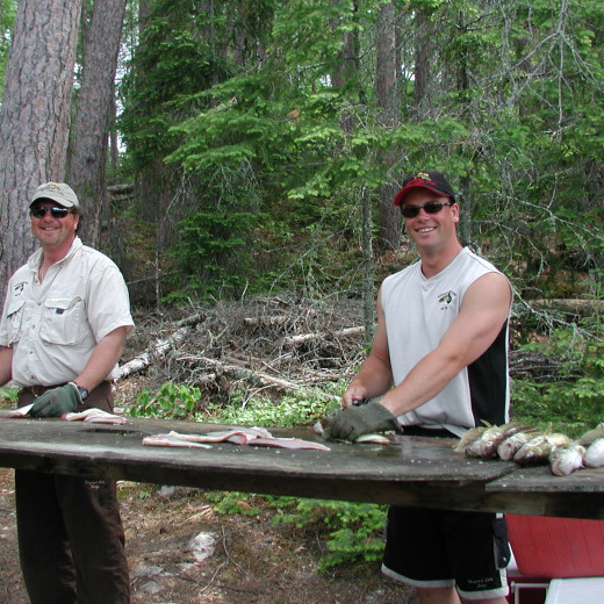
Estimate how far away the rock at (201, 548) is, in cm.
469.5
